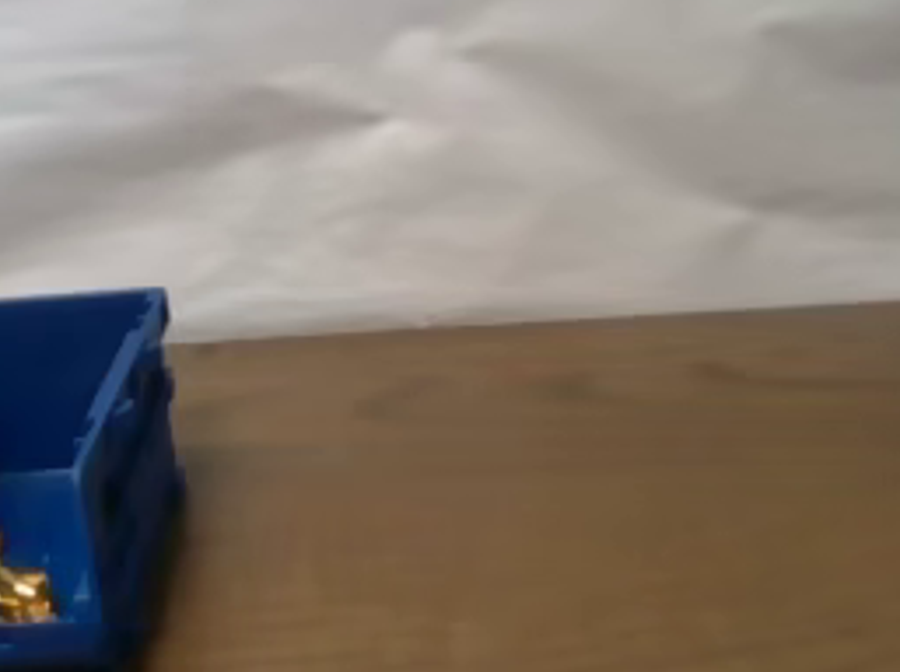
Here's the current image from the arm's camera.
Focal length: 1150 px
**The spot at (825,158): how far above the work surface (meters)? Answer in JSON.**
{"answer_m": 0.082}

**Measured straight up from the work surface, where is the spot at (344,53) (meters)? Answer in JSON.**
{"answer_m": 0.146}

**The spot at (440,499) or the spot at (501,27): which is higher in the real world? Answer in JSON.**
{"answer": "spot at (501,27)"}

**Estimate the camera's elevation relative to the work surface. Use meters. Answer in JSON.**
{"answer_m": 0.247}

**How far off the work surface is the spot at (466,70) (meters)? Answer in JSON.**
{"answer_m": 0.135}

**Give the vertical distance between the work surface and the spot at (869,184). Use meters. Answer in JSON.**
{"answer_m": 0.067}

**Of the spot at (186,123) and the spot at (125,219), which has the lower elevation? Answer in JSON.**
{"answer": "spot at (125,219)"}

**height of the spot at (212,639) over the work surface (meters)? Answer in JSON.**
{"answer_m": 0.000}

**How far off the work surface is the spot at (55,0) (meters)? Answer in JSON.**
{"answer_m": 0.178}

